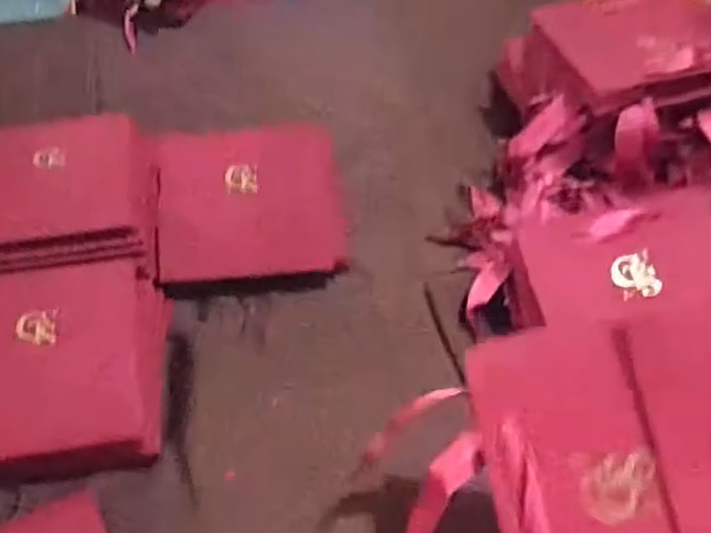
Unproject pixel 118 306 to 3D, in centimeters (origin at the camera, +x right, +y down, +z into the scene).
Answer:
(-17.1, 2.9, 49.9)

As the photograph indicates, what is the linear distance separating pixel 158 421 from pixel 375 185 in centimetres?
32.3

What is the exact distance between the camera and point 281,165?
60.9cm

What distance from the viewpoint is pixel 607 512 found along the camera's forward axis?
32.2cm

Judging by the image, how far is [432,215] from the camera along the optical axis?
2.209 ft

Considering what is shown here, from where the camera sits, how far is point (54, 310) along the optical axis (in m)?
0.488

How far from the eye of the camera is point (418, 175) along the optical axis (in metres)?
0.717

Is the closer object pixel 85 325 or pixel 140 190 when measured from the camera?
pixel 85 325

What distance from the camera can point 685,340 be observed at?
12.53 inches

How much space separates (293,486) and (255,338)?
0.128 m

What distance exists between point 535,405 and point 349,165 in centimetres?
41.7

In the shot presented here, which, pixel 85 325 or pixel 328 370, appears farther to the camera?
pixel 328 370

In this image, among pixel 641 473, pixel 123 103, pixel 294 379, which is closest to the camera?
pixel 641 473

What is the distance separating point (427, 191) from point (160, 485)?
373mm

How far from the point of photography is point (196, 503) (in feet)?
1.541

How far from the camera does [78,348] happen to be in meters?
0.477

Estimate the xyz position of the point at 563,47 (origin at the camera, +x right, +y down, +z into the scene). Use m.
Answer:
(0.168, -0.179, 0.610)

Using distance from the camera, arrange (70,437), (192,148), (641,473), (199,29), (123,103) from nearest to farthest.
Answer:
1. (641,473)
2. (70,437)
3. (192,148)
4. (123,103)
5. (199,29)

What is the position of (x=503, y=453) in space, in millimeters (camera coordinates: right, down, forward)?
(65, 84, 330)

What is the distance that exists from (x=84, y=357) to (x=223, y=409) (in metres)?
0.108

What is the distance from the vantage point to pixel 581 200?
58.0 cm

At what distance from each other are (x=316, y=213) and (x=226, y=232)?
77 millimetres

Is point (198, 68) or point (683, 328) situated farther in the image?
point (198, 68)
